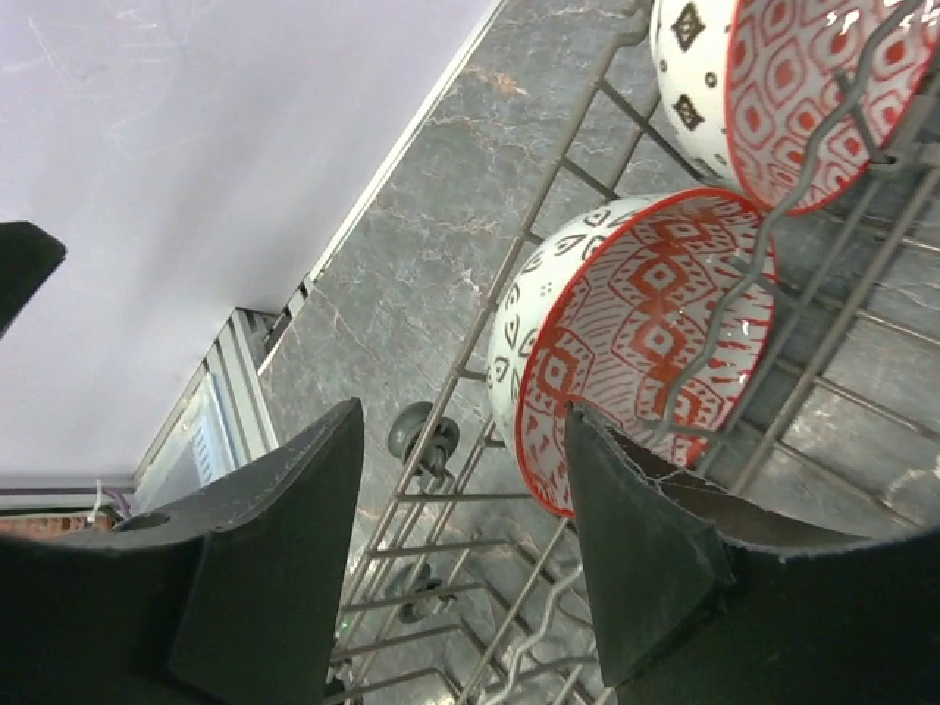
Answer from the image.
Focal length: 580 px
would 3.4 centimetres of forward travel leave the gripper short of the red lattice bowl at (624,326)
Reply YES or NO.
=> YES
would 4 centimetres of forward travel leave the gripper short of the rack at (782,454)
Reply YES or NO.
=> NO
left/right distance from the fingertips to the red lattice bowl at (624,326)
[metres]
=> right: 0.057 metres
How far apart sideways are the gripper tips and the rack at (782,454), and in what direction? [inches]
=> right: 4.9 inches
